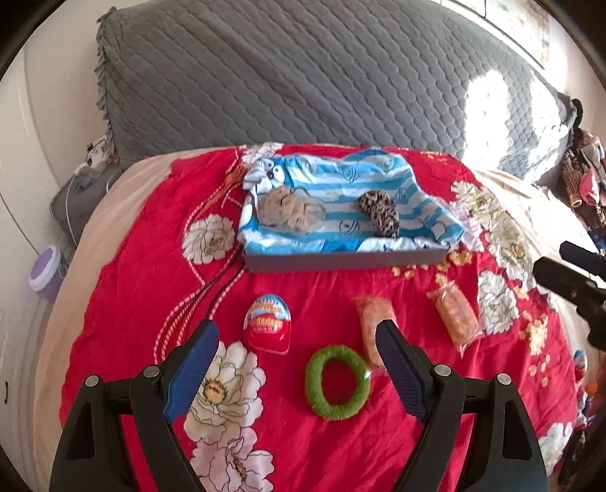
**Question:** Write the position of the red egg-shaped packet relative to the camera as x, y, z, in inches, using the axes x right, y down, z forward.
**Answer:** (-1.3, 2.7, 9.3)

